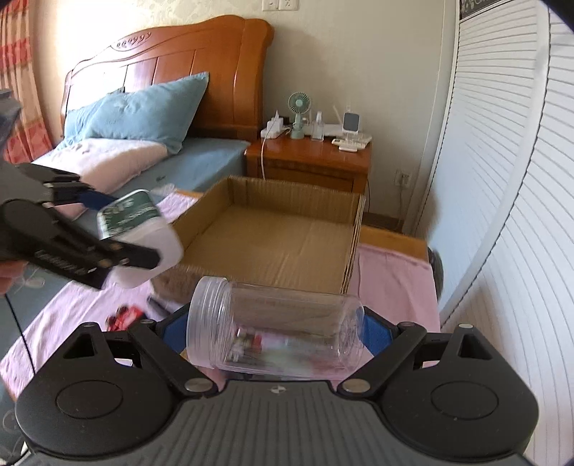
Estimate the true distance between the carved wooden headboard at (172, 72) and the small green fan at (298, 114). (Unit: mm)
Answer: Looks like 701 millimeters.
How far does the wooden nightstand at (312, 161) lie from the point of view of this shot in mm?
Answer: 919 millimeters from the camera.
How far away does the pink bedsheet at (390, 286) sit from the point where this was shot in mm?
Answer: It's 362 millimeters away.
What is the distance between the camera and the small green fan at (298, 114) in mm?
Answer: 1035 millimeters, roughly.
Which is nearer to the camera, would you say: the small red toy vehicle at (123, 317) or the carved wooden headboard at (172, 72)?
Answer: The small red toy vehicle, I think.
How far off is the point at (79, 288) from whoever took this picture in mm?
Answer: Depth: 344 millimeters.
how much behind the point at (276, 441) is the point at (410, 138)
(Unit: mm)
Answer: It's 1049 millimeters deeper.
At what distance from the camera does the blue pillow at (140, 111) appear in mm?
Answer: Roughly 952 millimeters.
